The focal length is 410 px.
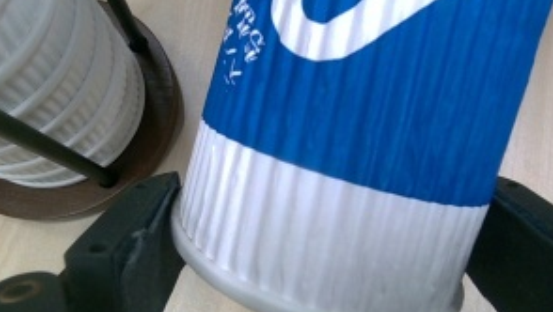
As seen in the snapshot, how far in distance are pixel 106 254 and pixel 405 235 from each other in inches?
1.75

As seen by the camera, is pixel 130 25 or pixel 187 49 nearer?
pixel 130 25

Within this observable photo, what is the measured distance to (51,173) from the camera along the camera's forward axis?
156 mm

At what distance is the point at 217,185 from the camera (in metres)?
0.065

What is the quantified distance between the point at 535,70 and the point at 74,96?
216mm

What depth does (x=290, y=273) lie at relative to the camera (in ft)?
0.195

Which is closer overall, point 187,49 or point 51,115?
point 51,115

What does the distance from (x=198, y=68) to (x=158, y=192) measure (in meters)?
0.129

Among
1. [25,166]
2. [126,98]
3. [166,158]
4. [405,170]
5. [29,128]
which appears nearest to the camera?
[405,170]

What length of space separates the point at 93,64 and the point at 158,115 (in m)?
0.051

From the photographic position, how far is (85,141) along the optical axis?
150 millimetres

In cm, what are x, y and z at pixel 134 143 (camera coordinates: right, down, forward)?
(-6.2, -0.5, 17.9)

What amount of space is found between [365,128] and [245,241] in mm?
24

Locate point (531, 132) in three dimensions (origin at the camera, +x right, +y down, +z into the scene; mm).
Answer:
(126, -12, 200)

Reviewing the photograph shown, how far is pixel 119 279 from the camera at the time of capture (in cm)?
6.1

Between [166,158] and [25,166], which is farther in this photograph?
[166,158]

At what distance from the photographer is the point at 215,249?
0.065 m

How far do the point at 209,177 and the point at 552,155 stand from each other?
19.5 cm

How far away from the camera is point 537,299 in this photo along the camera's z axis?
0.207ft

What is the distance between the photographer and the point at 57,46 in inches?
4.55

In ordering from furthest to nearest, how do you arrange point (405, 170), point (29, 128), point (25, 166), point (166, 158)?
point (166, 158), point (25, 166), point (29, 128), point (405, 170)

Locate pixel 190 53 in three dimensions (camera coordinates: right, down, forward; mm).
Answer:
(-42, -51, 204)

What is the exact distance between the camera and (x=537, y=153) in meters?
0.196
